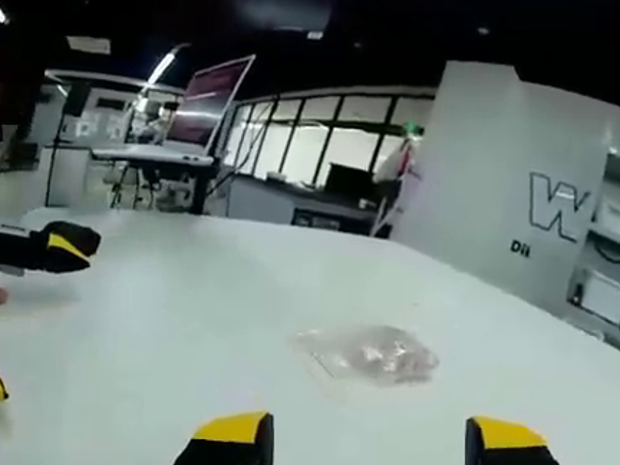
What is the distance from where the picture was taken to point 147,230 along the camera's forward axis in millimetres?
485

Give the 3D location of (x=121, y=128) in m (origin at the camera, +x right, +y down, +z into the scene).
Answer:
(-3.391, -1.947, 4.406)

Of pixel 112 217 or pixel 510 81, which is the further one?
pixel 510 81

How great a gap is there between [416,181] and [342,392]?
2.785 m

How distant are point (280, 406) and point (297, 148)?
5.092 metres

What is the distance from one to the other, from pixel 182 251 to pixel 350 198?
275.3 centimetres

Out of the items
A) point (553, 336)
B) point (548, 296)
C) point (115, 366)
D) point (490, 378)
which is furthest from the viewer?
point (548, 296)

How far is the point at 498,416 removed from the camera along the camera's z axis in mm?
196

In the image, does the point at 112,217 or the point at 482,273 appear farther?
the point at 482,273

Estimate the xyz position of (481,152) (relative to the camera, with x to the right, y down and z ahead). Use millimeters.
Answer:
(1541, -800, 2428)

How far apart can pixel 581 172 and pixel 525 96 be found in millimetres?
906

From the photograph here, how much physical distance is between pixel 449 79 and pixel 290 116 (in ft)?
10.425

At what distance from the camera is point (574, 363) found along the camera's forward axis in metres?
0.350

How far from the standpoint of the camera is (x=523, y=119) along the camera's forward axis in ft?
7.117

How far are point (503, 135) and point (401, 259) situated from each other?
2294 millimetres

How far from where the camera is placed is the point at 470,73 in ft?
8.217

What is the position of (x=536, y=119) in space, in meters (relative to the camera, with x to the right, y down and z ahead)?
(1.984, -1.149, 2.084)

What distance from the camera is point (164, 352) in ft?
0.655

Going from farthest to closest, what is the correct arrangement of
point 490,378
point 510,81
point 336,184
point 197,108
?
point 336,184 → point 510,81 → point 197,108 → point 490,378

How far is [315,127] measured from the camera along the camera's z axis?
4.812 meters

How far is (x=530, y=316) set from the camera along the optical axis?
61.7cm

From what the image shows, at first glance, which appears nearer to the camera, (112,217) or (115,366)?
(115,366)

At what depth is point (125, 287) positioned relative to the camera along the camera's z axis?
0.275 m
